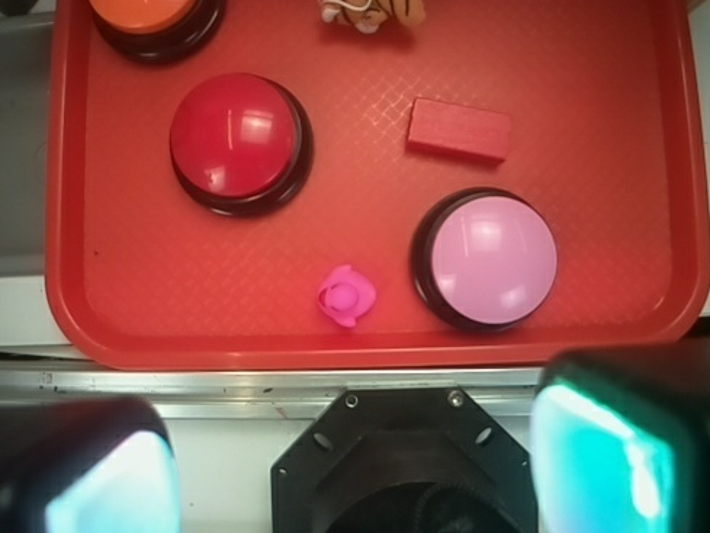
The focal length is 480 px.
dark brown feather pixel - dark brown feather not found
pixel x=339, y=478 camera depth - 0.242 metres
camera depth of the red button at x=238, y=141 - 0.262 metres
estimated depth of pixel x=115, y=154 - 0.292 metres
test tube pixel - can't see any test tube
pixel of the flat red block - x=459, y=128
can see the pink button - 1
